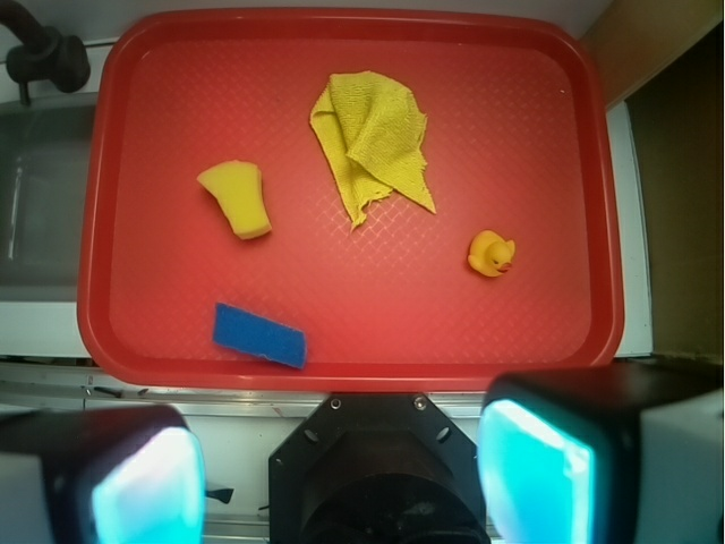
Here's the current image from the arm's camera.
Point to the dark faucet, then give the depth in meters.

(44,57), 0.27 m

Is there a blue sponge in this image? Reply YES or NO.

YES

